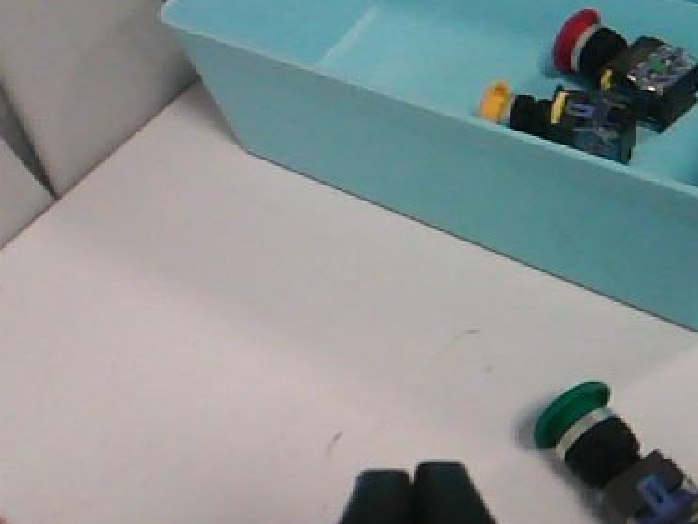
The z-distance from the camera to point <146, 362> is 430 mm.
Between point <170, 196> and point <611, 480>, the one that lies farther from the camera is point <170, 196>.
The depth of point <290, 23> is 523 mm.
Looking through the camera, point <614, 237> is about 355 mm away.
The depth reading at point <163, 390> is 418 mm.
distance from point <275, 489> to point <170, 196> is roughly 181 mm
